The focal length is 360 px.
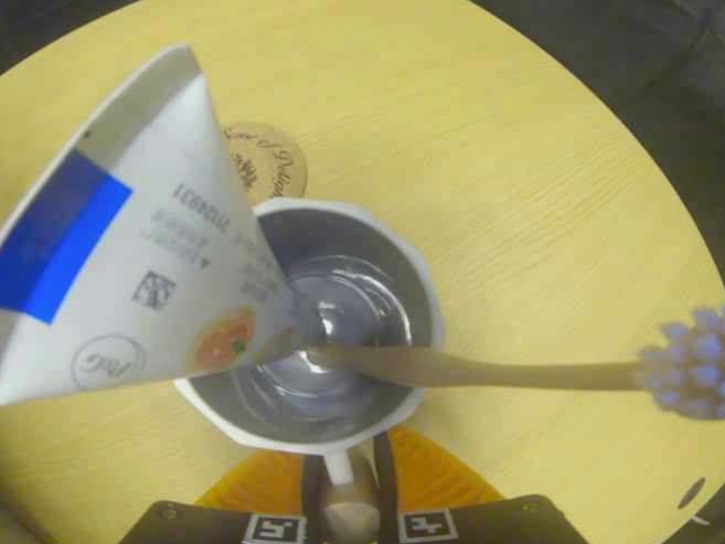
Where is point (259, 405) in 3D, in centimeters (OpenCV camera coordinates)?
(-3.7, 5.6, 11.9)

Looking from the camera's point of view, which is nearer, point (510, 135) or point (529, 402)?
point (529, 402)

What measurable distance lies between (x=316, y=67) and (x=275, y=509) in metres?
0.311

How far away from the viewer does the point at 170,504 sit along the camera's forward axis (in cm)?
6.4

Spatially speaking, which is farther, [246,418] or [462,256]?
[462,256]

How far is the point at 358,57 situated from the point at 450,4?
0.203 meters

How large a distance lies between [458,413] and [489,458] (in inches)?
1.72

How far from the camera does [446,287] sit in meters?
0.206

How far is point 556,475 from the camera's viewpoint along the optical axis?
0.593 ft

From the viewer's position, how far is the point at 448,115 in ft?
0.793

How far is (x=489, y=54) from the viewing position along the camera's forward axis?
0.275 metres

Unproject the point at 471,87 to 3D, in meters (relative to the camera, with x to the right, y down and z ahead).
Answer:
(0.096, -0.177, 0.255)

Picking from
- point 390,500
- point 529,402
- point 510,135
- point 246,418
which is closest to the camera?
point 390,500

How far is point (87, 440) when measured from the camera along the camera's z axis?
152 millimetres

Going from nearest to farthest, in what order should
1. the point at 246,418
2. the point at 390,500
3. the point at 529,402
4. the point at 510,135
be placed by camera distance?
the point at 390,500 < the point at 246,418 < the point at 529,402 < the point at 510,135

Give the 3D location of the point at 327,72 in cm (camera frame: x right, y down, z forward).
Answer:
(-2.7, -18.2, 24.2)

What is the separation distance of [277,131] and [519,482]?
315 mm

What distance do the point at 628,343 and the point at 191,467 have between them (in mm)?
317

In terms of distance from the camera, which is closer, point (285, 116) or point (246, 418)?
point (246, 418)

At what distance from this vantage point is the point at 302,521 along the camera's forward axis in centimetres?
6.7

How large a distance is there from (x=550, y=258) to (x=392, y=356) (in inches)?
6.88

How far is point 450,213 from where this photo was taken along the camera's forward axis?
0.219 m

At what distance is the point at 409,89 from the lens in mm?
245
